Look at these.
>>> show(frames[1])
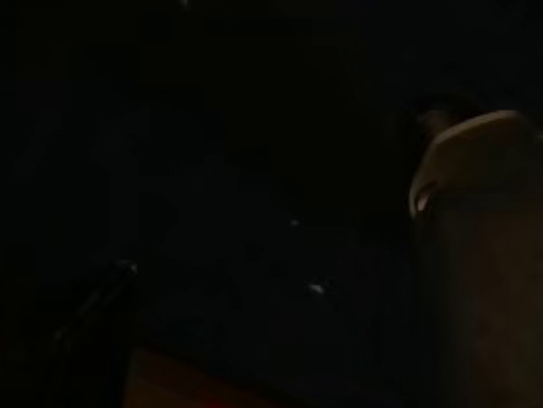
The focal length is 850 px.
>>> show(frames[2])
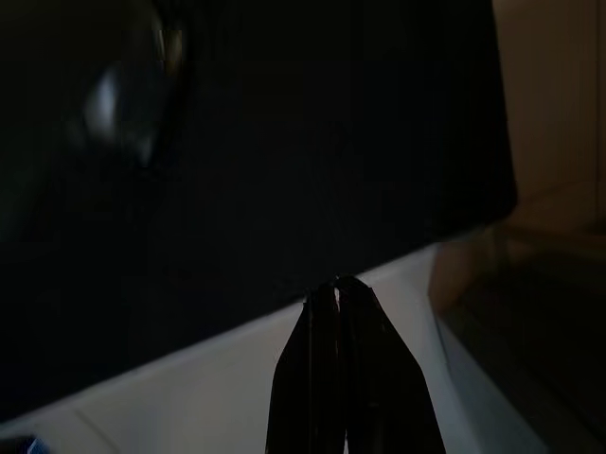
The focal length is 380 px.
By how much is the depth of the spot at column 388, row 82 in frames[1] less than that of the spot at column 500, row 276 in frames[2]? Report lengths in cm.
23.1
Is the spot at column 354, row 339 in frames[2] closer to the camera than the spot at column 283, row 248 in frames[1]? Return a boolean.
true
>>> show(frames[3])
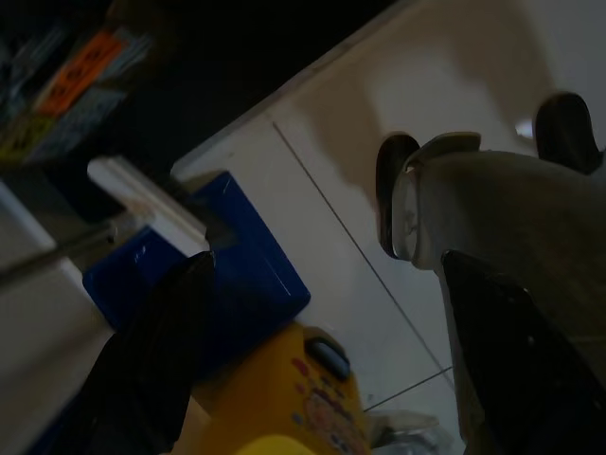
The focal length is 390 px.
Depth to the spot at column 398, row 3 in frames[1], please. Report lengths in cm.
58.0
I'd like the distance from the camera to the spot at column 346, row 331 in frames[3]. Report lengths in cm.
70.3
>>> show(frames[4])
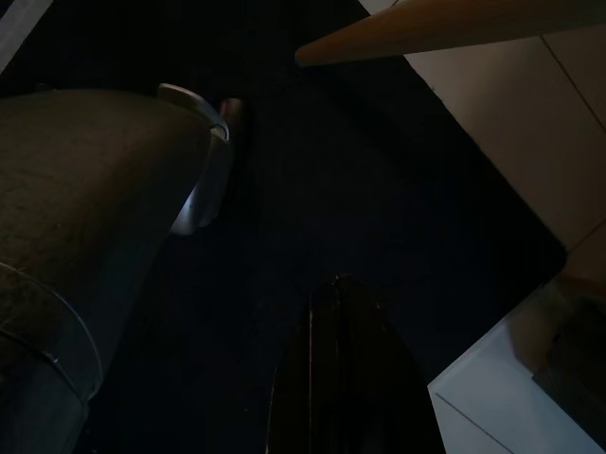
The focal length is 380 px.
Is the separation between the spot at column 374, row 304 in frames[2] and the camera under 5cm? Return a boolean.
false
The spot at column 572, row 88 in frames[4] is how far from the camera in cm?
63.8
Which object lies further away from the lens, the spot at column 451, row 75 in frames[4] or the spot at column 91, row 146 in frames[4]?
spot at column 451, row 75 in frames[4]
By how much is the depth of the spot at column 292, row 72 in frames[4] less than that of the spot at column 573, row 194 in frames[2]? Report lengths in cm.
23.3
